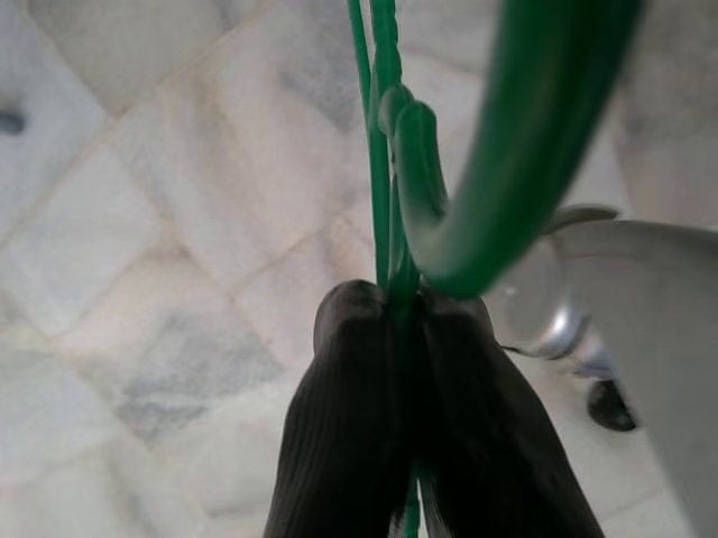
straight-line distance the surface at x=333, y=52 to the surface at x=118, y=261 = 423mm
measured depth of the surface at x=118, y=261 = 659mm
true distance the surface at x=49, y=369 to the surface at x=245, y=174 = 426mm
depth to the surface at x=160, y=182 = 639mm
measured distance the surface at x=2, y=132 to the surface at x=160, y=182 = 229mm
